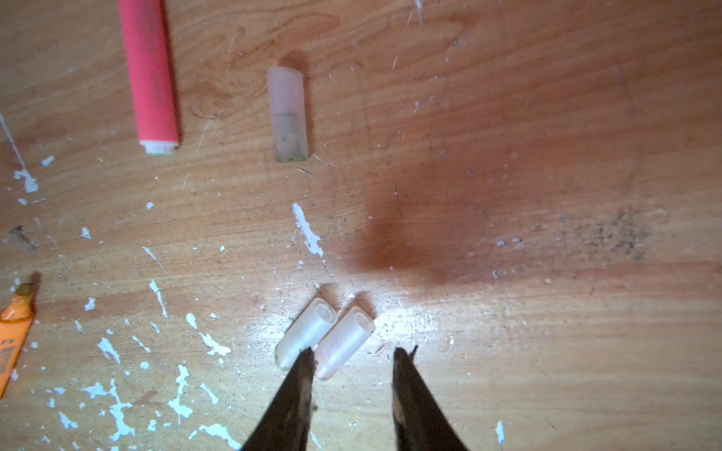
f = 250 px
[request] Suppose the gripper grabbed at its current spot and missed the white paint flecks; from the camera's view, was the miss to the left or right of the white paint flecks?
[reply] Right
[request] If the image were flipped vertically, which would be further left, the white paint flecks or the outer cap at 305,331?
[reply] The white paint flecks
